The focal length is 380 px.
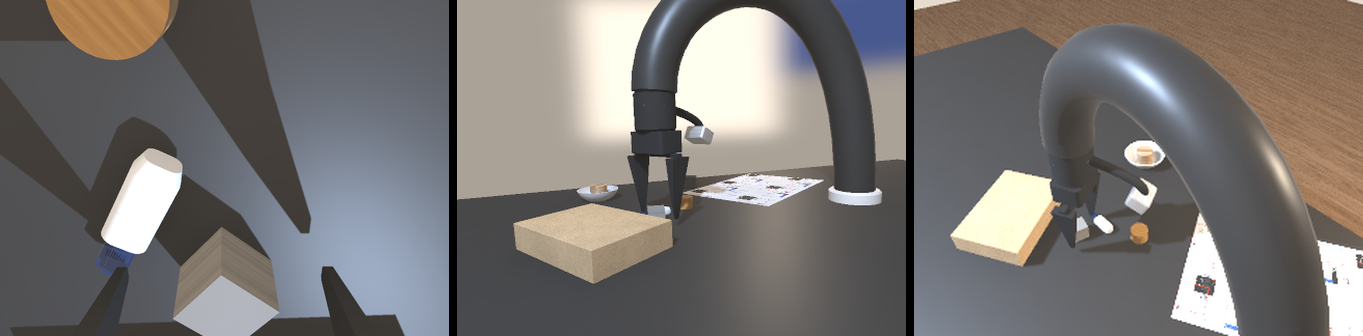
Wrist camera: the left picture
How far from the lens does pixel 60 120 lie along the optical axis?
0.13m

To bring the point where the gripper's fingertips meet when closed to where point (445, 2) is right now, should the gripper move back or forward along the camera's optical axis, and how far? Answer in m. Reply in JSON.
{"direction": "back", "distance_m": 0.031}

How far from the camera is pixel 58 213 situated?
0.474 ft

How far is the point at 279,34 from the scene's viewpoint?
0.377 feet

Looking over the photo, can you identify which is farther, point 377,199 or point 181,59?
point 377,199

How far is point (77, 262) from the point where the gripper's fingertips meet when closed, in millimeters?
61

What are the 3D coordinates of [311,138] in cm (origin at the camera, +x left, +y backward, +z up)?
(-2.9, -13.0, 1.0)

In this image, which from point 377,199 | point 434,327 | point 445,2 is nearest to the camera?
point 445,2

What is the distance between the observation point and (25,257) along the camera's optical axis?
15.4 cm

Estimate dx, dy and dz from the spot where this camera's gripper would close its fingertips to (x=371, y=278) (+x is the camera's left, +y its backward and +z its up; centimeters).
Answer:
(-6.1, -1.8, -0.8)

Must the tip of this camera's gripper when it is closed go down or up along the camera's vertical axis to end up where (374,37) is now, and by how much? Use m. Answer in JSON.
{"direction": "up", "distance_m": 0.078}

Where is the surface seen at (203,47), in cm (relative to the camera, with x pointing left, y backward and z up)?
(0.6, -11.6, 3.7)

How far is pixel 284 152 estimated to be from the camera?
133 mm

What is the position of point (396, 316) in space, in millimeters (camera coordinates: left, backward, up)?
(-76, -170, -66)

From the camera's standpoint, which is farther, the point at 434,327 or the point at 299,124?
the point at 434,327

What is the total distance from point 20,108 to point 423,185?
0.14 meters

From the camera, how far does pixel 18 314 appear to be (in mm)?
169

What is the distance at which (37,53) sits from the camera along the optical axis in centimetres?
11.7

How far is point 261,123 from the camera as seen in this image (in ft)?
0.42

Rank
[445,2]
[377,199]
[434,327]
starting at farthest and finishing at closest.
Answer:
[434,327]
[377,199]
[445,2]

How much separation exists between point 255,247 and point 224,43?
0.08 metres

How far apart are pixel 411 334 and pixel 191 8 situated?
0.17 metres

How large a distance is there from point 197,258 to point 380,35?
0.10 m

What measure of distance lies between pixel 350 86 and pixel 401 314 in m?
0.11

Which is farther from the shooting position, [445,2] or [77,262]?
[77,262]

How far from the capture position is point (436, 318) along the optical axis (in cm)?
17.1
